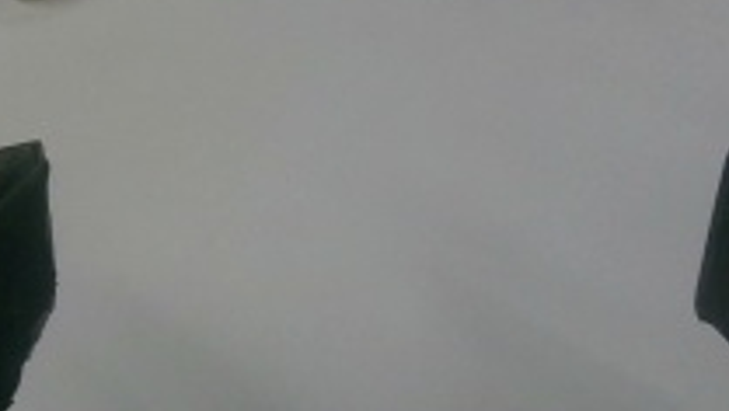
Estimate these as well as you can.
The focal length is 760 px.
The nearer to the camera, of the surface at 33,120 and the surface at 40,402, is the surface at 40,402.
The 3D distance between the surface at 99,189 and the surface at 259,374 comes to 8.1 centimeters.
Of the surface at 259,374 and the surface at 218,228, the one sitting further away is the surface at 218,228.
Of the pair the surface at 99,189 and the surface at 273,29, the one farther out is the surface at 273,29.
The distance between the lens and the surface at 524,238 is 21.6 centimeters.
